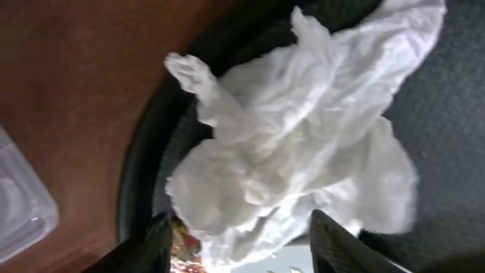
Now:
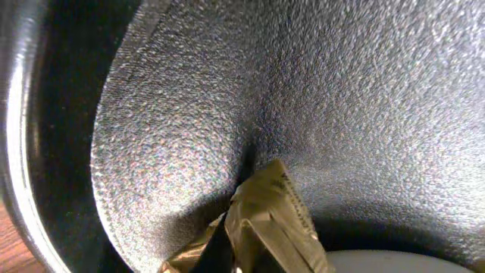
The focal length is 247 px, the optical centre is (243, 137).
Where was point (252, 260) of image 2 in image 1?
on the gripper
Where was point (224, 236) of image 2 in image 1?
on the gripper
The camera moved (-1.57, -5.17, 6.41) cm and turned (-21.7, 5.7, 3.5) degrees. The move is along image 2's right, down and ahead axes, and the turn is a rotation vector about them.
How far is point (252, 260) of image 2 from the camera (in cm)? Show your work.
Match in image 1: it moves with the camera, so can't triangulate
Depth by eye ≈ 6.0 cm
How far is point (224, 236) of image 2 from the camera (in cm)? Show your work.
Match in image 1: it moves with the camera, so can't triangulate
Depth by eye ≈ 7.2 cm
